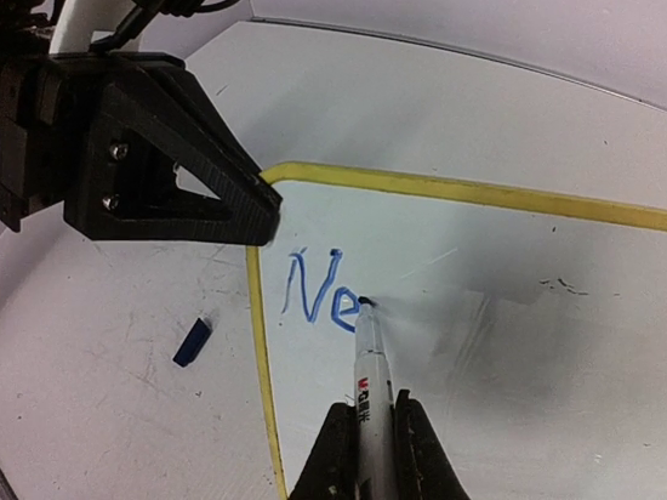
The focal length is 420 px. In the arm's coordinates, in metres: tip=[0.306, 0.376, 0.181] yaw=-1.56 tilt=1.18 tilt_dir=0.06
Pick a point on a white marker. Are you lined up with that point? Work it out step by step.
White marker: at (372, 371)
Spot straight below the gripper: (410, 479)
Offset right in the picture ~ -0.003 m
Offset up in the picture ~ 0.014 m
Picture right, in the arm's axes = (cos(yaw), sin(yaw)) = (cos(-1.56), sin(-1.56)) = (0.011, -1.000)
Picture up, in the arm's axes = (-sin(yaw), cos(yaw)) = (1.000, 0.011)
Move = offset right * picture right + offset up * picture up = -0.003 * (0.011, -1.000) + 0.014 * (1.000, 0.011) = (0.014, 0.003) m
New position = tip + move = (0.306, 0.376) + (0.014, 0.003) = (0.320, 0.379) m
Distance to move = sqrt(0.014**2 + 0.003**2) = 0.014 m
Lined up (within 0.02 m)? 0.014 < 0.02, so yes
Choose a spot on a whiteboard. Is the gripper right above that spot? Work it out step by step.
Whiteboard: at (582, 359)
Spot straight below the gripper: (410, 479)
Offset right in the picture ~ 0.065 m
Offset up in the picture ~ 0.020 m
Picture right, in the arm's axes = (cos(yaw), sin(yaw)) = (cos(-1.56), sin(-1.56)) = (0.011, -1.000)
Picture up, in the arm's axes = (-sin(yaw), cos(yaw)) = (1.000, 0.011)
Move = offset right * picture right + offset up * picture up = 0.065 * (0.011, -1.000) + 0.020 * (1.000, 0.011) = (0.021, -0.065) m
New position = tip + move = (0.306, 0.376) + (0.021, -0.065) = (0.327, 0.311) m
Distance to move = sqrt(0.021**2 + (-0.065)**2) = 0.068 m
Lined up (within 0.02 m)? 0.068 >= 0.02, so no
